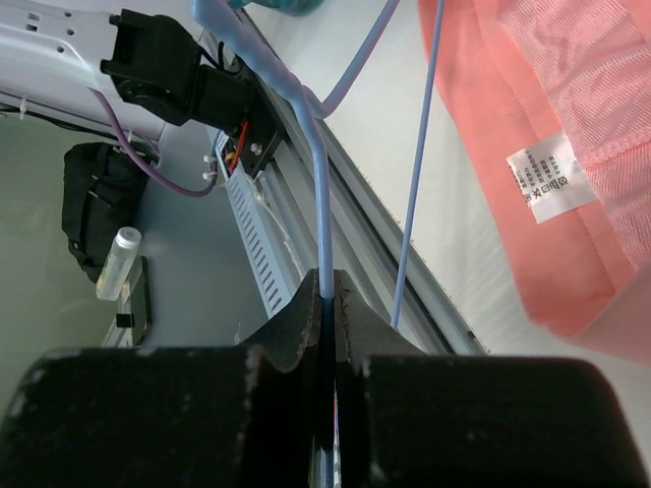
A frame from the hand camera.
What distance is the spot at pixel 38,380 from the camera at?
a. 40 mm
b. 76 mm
a.
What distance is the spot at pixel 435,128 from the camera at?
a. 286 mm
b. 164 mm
a.
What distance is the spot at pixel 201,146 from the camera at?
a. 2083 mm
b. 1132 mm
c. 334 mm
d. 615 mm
d.
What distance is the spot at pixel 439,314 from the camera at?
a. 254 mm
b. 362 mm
a.
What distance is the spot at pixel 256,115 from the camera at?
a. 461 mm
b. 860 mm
a.
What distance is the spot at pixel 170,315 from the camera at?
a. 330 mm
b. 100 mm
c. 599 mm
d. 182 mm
c.
